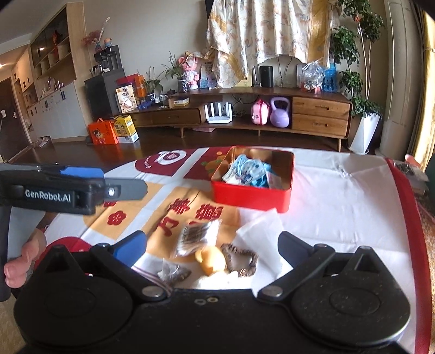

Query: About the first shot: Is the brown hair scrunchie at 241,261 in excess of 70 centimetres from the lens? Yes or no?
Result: No.
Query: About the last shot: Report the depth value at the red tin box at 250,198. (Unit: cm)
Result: 43.4 centimetres.
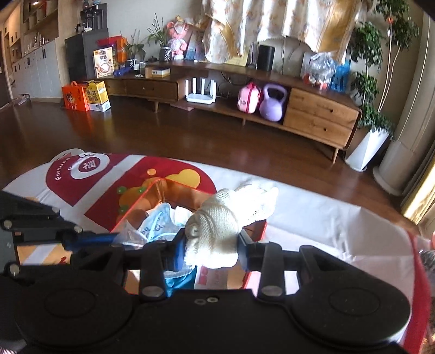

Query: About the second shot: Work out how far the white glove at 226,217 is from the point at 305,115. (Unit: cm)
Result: 134.9 centimetres.
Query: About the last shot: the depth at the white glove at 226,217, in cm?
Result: 12.5 centimetres.
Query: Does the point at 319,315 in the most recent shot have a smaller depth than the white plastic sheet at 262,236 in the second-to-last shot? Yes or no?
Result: Yes.
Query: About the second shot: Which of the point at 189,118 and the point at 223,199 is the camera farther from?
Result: The point at 189,118.
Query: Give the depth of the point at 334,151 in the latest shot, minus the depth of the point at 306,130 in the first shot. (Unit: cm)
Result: -22.2 centimetres.
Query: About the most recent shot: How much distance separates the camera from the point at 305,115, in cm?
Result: 122.1 centimetres.
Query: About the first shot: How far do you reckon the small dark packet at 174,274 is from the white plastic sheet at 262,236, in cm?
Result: 16.8 centimetres.
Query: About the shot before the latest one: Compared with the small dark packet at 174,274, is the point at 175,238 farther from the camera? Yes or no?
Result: Yes.
